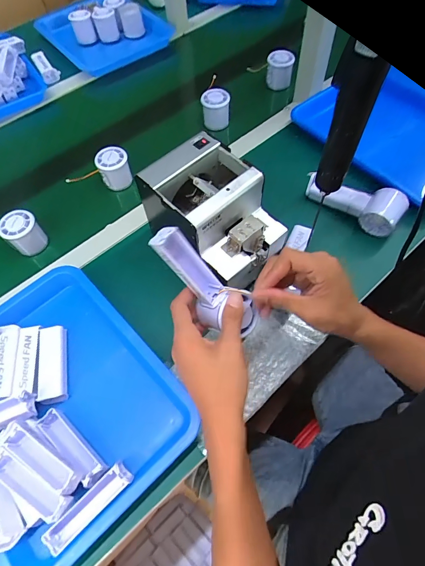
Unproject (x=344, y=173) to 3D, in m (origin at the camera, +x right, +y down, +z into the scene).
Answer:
(0.156, -0.130, 0.403)

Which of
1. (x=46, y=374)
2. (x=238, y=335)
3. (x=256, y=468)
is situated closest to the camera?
(x=238, y=335)

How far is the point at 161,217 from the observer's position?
22.66 inches

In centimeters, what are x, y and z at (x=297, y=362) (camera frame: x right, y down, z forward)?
(11.8, 11.0, 47.1)

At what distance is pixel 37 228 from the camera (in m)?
0.579

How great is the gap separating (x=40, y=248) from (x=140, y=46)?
2.315ft

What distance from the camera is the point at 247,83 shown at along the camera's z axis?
0.784m

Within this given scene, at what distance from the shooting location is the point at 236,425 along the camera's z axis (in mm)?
316

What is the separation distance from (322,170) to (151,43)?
80.9 centimetres

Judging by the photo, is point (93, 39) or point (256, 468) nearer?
point (256, 468)

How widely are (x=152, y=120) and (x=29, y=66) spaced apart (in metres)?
0.329

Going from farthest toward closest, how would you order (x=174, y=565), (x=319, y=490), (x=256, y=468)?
(x=174, y=565), (x=256, y=468), (x=319, y=490)

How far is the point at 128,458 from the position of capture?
0.422 meters

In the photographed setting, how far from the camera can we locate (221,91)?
2.336ft

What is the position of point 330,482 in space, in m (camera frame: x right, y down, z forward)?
(0.133, 0.225, 0.383)

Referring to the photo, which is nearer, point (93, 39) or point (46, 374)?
point (46, 374)

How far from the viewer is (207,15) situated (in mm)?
911

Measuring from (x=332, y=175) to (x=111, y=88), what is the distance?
74.9 centimetres

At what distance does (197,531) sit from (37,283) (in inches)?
32.56

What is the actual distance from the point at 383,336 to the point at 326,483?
0.181 meters

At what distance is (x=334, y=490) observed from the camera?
375 mm

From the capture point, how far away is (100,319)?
50.7 cm
